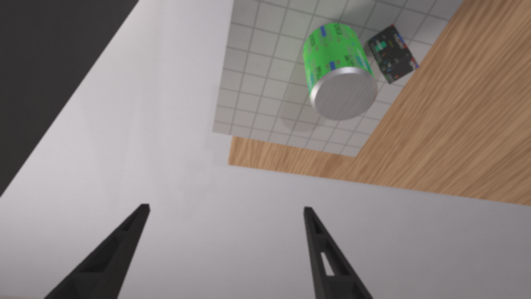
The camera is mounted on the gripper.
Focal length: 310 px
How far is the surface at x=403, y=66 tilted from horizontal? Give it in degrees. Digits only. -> 0
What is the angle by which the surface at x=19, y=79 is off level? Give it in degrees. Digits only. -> 90
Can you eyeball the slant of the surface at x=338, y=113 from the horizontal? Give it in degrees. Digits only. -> 0
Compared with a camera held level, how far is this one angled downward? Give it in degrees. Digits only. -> 43
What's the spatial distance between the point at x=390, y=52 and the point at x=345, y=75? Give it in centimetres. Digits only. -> 9
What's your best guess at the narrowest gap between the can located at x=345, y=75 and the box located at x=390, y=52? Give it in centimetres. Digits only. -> 1
